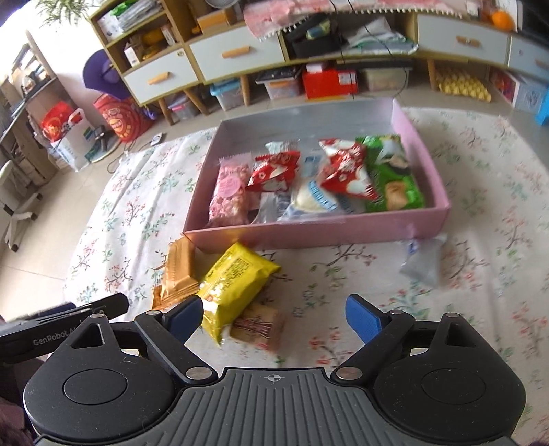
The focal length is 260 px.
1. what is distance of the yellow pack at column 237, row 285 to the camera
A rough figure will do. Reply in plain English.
Relative to the camera, the yellow pack at column 237, row 285 sits at a depth of 0.20 metres.
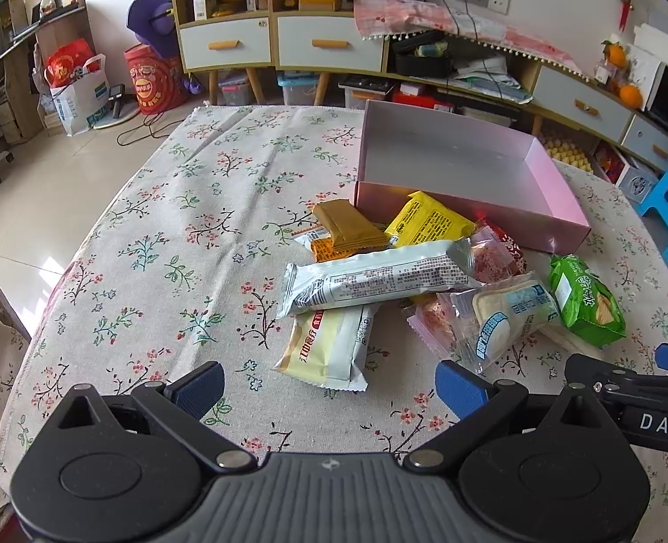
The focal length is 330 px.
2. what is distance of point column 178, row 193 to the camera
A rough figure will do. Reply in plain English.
Relative to the camera, point column 178, row 193 sits at a depth of 0.32 metres.
